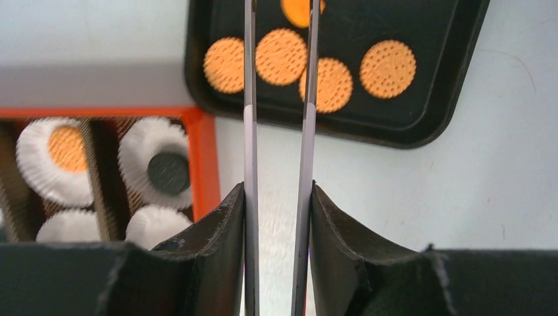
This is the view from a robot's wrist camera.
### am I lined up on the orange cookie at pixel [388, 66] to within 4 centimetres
No

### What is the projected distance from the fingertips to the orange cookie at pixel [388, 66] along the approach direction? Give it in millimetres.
Approx. 139 millimetres

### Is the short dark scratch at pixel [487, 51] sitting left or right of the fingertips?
Right

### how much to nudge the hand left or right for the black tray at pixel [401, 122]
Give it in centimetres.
11.7 centimetres right

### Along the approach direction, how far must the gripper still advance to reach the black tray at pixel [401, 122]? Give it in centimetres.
Approx. 11.5 centimetres

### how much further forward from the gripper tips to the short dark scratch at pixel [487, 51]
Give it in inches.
Approx. 5.9 inches

